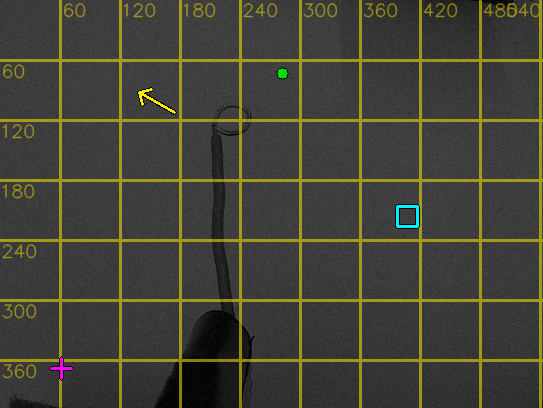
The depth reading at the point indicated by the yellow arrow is 29 cm.
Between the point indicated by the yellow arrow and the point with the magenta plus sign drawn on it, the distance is 14 cm.
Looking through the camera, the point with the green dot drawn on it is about 29 cm away.
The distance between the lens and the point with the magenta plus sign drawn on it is 22 cm.
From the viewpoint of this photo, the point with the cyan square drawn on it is 25 cm away.
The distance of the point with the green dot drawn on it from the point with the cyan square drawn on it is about 10 cm.
